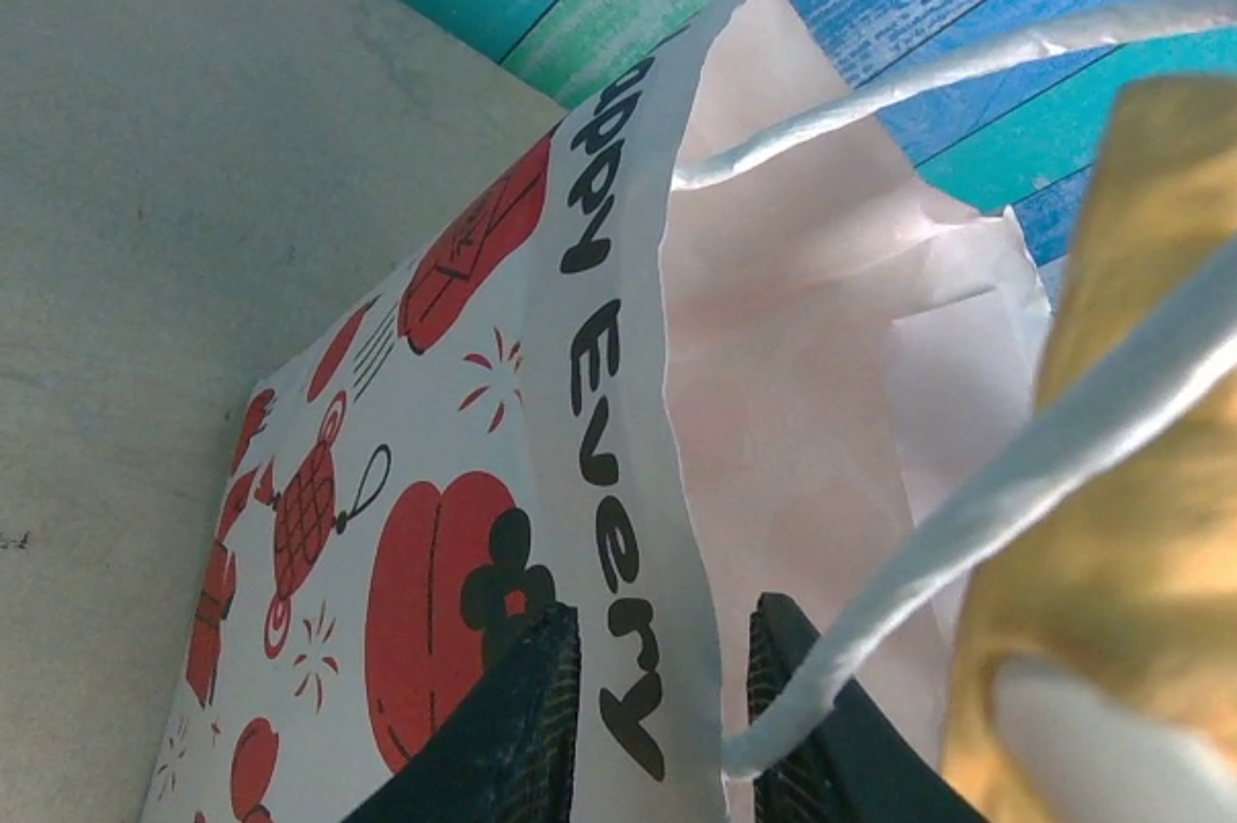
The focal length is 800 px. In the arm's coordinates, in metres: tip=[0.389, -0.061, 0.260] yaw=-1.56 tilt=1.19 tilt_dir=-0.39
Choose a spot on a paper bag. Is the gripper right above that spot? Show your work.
Paper bag: pixel (461, 463)
Going straight down, the gripper lands at: (636, 645)
Gap right in the image ≈ 0.004 m
Gap up in the image ≈ 0.045 m
Image right, in the arm's axes = (cos(yaw), sin(yaw)) = (cos(-1.56), sin(-1.56)) = (0.011, -1.000)
Image up, in the arm's axes = (-sin(yaw), cos(yaw)) = (1.000, 0.011)
Move = gap right * image right + gap up * image up = 0.004 * (0.011, -1.000) + 0.045 * (1.000, 0.011) = (0.045, -0.004) m
Goal = tip + move = (0.389, -0.061) + (0.045, -0.004) = (0.434, -0.065) m
Length of the move = sqrt(0.045^2 + (-0.004)^2) = 0.045 m
Lined up (within 0.02 m)? 0.045 >= 0.02, so no
